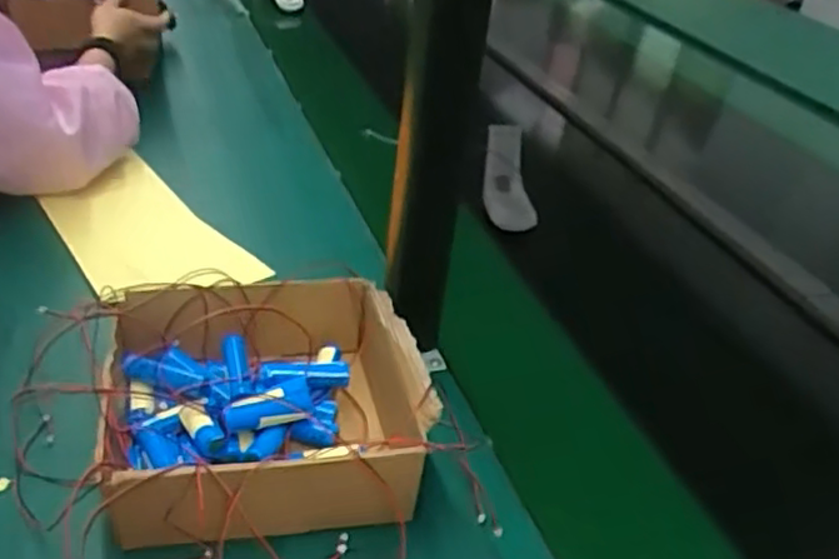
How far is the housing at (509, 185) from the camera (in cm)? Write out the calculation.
Endpoints: (494, 124), (514, 232)
True size ≈ 13.3 cm
Size in pixels = sqrt((514 - 494)^2 + (232 - 124)^2) = 110 px
Focal length ≈ 800 px
Distance from the camera = focal length * true size / size in pixels = 800 * 13.3 / 110 = 96.7 cm
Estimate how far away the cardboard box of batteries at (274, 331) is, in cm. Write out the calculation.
Endpoints: (100, 404), (441, 404)
True size ≈ 25.0 cm
Size in pixels = 441 - 100 = 341 px
Distance from the camera = focal length * true size / size in pixels = 800 * 25.0 / 341 = 58.7 cm
